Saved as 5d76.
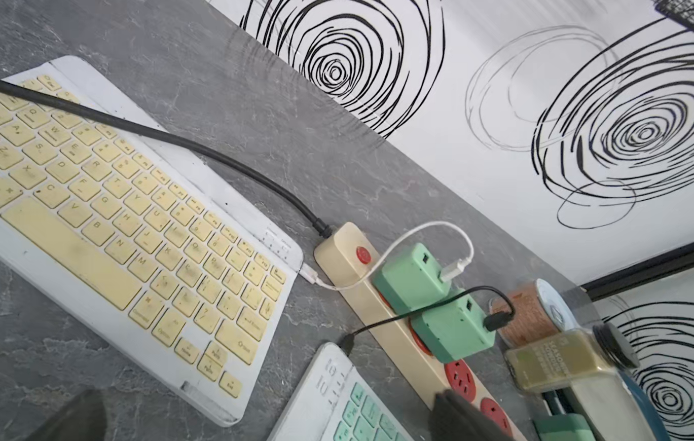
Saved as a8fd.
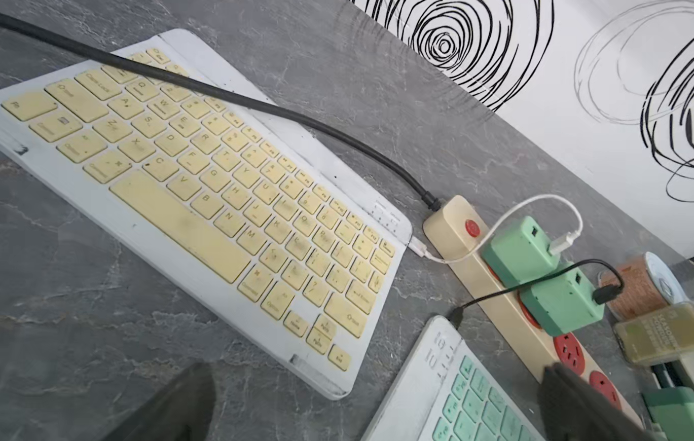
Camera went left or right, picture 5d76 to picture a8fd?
Left.
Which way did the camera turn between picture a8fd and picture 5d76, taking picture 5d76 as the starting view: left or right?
Left.
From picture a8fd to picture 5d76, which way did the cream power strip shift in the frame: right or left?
Left.
